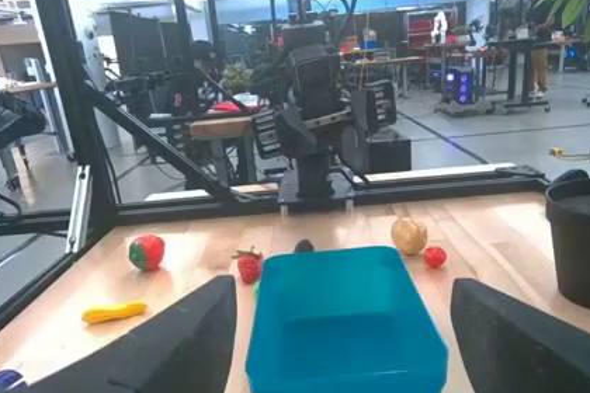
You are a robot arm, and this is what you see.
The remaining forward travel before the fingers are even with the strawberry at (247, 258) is 398 millimeters.
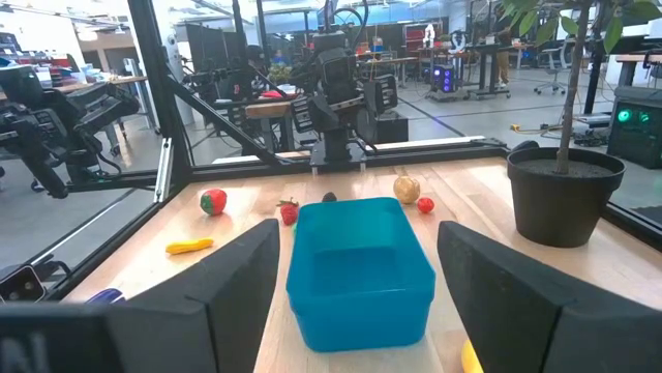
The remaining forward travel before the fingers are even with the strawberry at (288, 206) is 398 millimeters.
